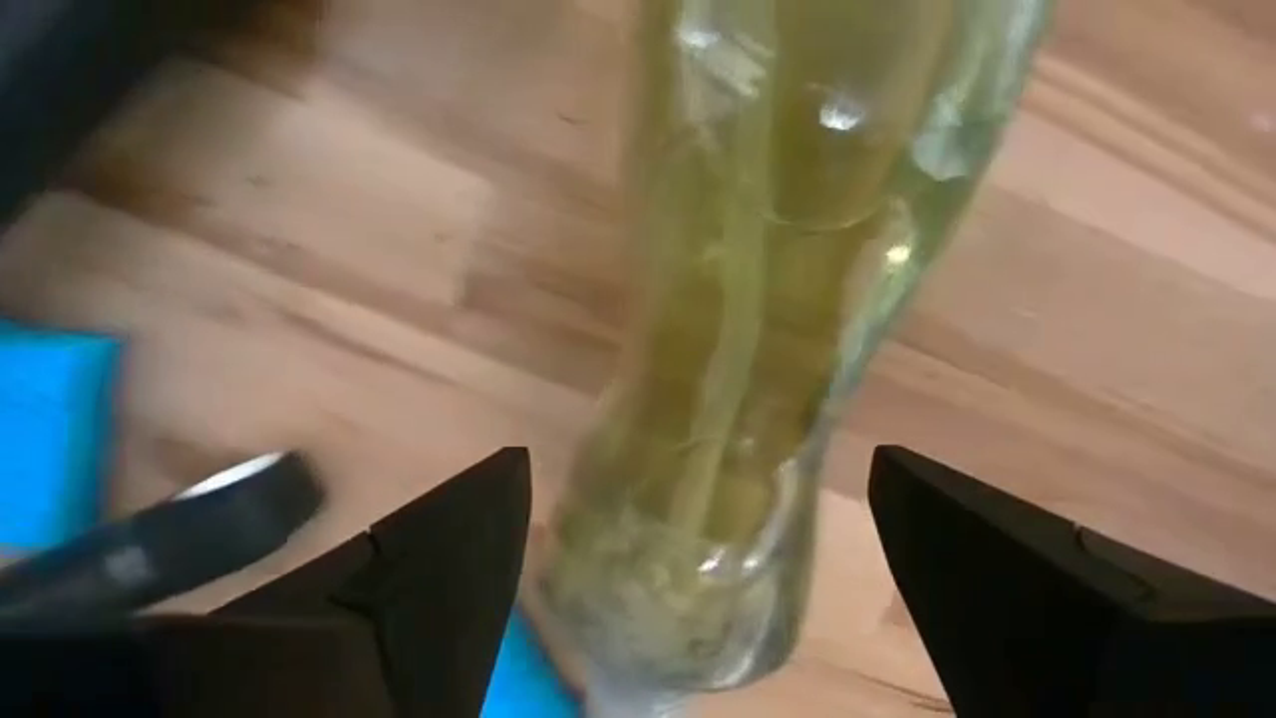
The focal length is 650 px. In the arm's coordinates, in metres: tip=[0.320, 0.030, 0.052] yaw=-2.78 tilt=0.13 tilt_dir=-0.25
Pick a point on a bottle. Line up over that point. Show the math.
Bottle: pixel (798, 300)
Where the gripper would land: (718, 380)
Offset right in the picture: about 0.018 m
Offset up in the picture: about 0.020 m
Picture right, in the arm's axes = (cos(yaw), sin(yaw)) = (cos(-2.78), sin(-2.78)) = (-0.935, -0.354)
Picture up, in the arm's axes = (-sin(yaw), cos(yaw)) = (0.354, -0.935)
Move = offset right * picture right + offset up * picture up = 0.018 * (-0.935, -0.354) + 0.020 * (0.354, -0.935) = (-0.010, -0.025) m
New position = tip + move = (0.320, 0.030) + (-0.010, -0.025) = (0.310, 0.005) m
Distance to move = sqrt((-0.010)^2 + (-0.025)^2) = 0.027 m
Lined up before the move (within 0.02 m)? 0.027 >= 0.02, so no
